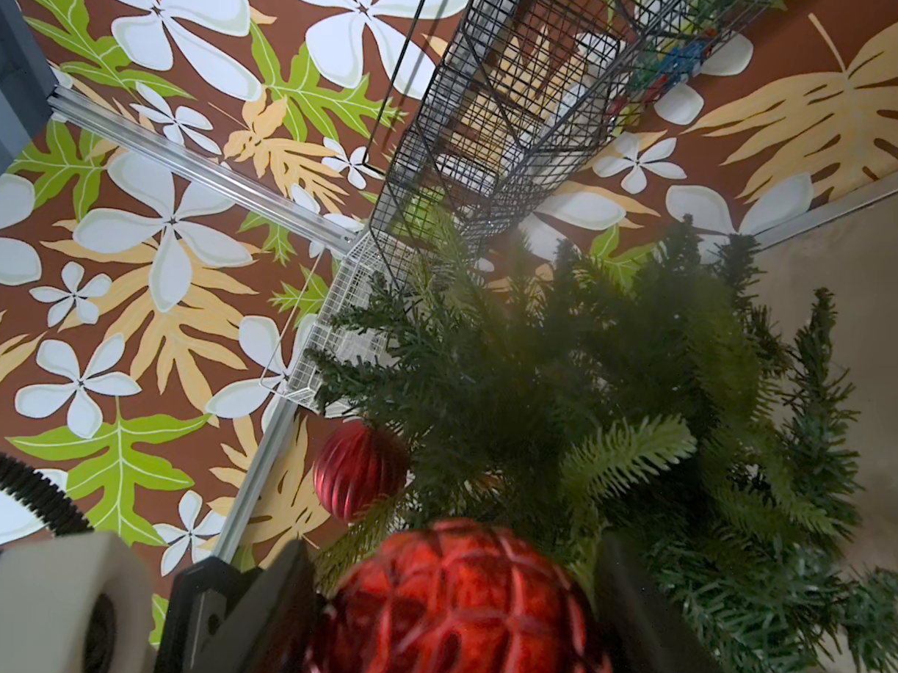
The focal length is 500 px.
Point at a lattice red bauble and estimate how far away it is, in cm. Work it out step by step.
Location: (457, 631)
Edges: (317, 624), (594, 624)
Span in pixels = 594 − 317 = 277 px
Physical span ≈ 4.3 cm
Distance from the camera = focal length × physical span ÷ span in pixels = 500 × 4.3 ÷ 277 = 7.8 cm
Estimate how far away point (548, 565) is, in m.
0.081
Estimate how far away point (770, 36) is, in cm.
40.6
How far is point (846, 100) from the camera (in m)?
0.429
